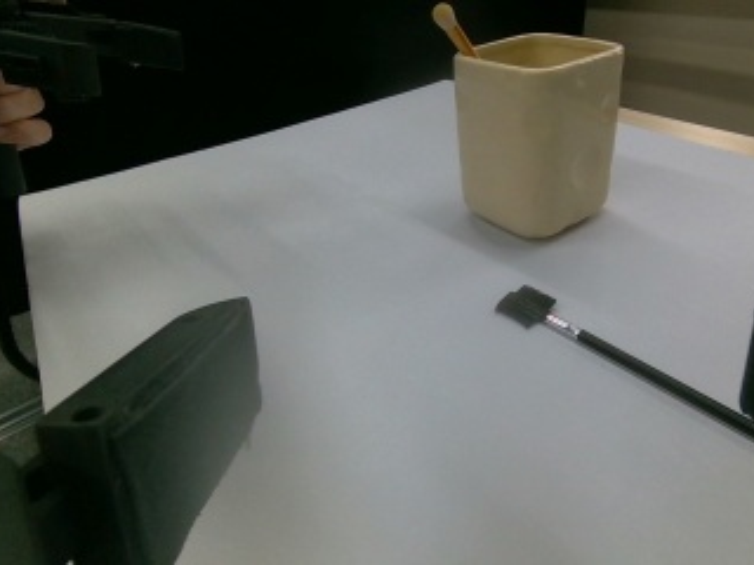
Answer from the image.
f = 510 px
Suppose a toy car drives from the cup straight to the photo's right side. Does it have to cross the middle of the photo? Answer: no
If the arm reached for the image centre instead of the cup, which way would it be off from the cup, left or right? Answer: left
